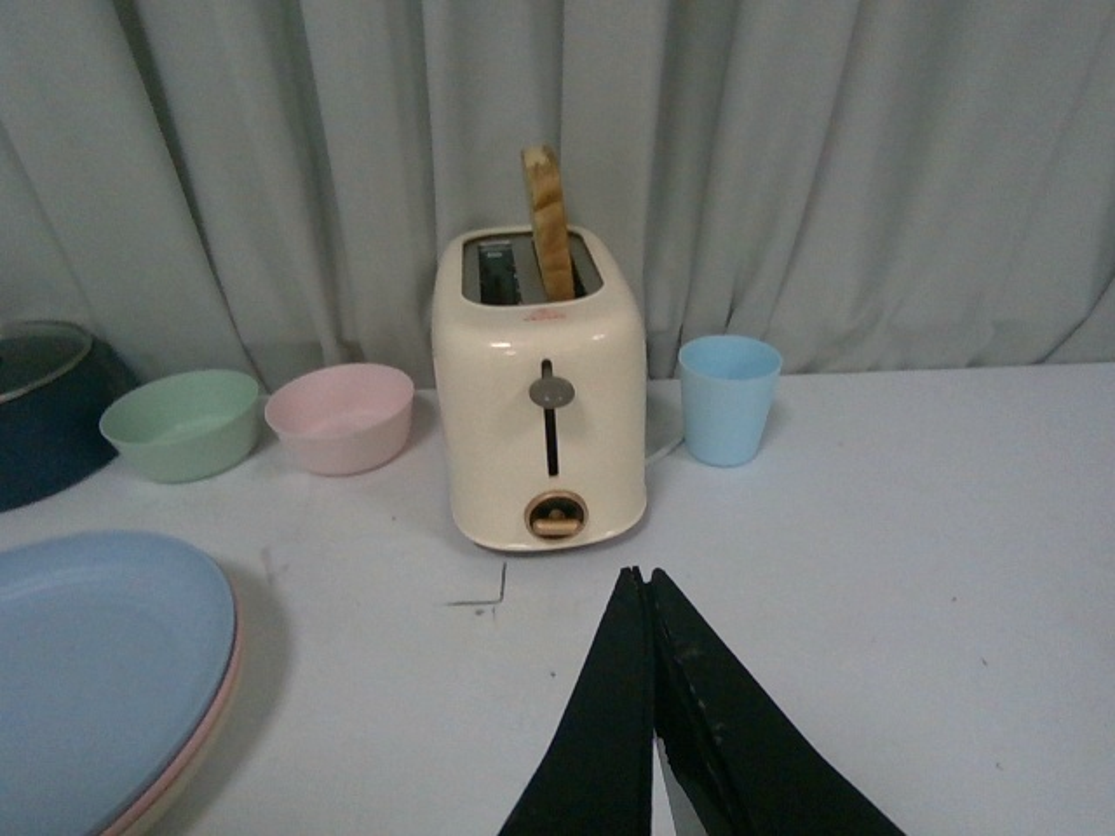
Q: Starting from the centre of the picture, which direction leads away from the blue plate at 117,619, left or right?
A: right
Q: Would nudging the camera leftward bring the blue plate at 117,619 closer to the middle of the view?
A: yes
